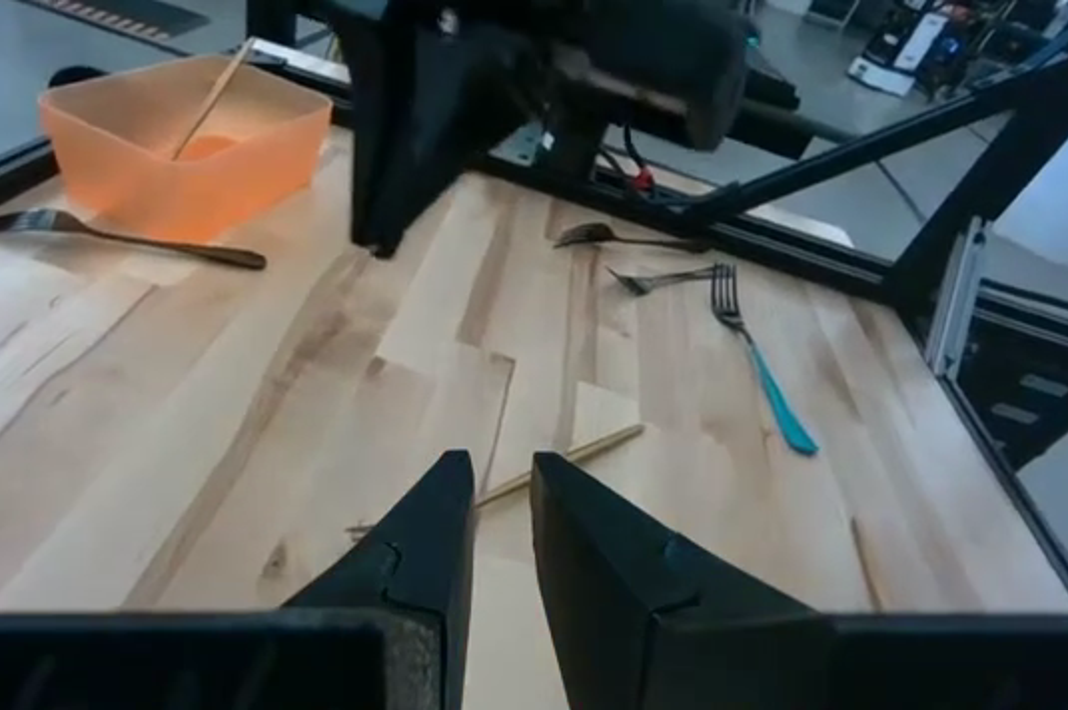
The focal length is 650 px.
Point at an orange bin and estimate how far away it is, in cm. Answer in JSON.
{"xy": [122, 166], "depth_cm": 41.3}
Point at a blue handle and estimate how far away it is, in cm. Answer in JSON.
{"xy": [795, 435], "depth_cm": 44.1}
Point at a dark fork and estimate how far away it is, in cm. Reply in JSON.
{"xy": [725, 306], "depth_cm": 55.8}
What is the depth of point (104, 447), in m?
0.306
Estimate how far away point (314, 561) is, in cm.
28.8
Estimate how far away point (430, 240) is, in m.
0.524
